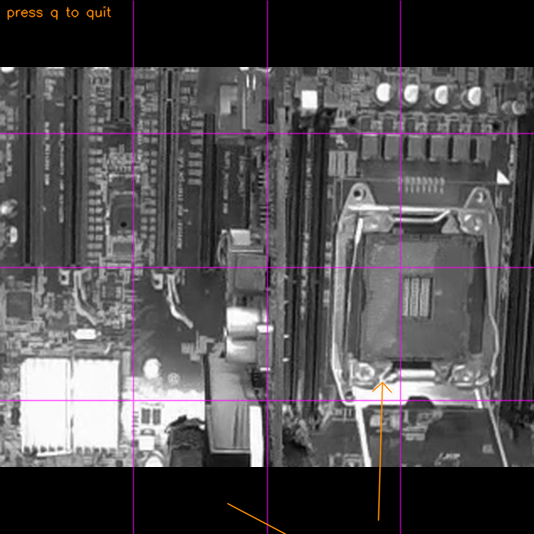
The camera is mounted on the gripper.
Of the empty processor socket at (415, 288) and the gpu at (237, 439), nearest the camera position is the gpu.
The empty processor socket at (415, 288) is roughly 7.4 cm across.
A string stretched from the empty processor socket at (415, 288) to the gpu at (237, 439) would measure 19.6 cm.
